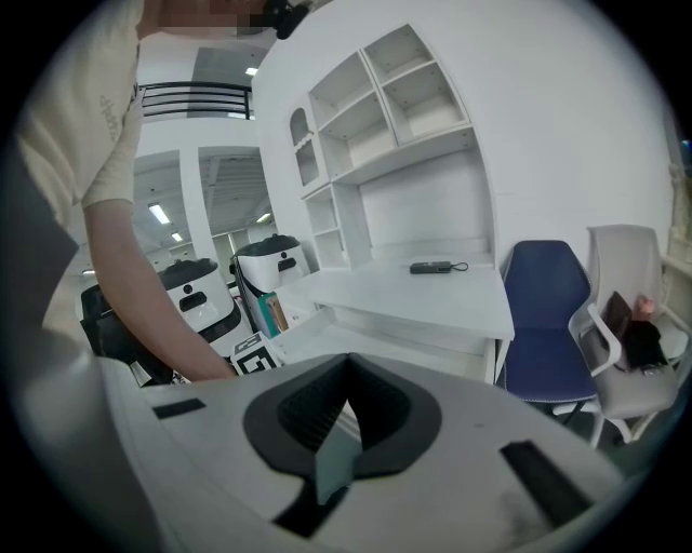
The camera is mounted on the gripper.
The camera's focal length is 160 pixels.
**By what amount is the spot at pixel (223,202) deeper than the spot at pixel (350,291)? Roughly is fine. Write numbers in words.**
One hundred ten inches.

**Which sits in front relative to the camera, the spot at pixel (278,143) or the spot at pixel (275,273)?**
The spot at pixel (275,273).

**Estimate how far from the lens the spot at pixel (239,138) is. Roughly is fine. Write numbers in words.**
Sixty inches.

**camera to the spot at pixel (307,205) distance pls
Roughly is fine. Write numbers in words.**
Forty-two inches.

